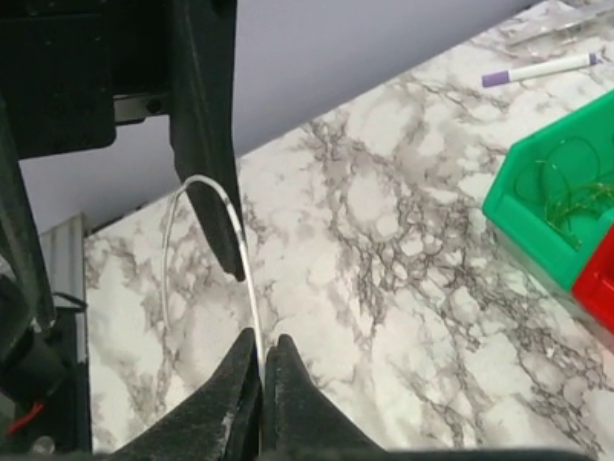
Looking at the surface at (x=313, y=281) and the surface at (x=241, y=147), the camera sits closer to the surface at (x=313, y=281).
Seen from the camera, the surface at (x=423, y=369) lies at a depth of 48.8 cm.
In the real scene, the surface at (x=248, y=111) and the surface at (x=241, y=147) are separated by 5.7 cm, point to point.
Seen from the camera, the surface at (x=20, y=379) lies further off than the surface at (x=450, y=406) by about 12.4 cm.
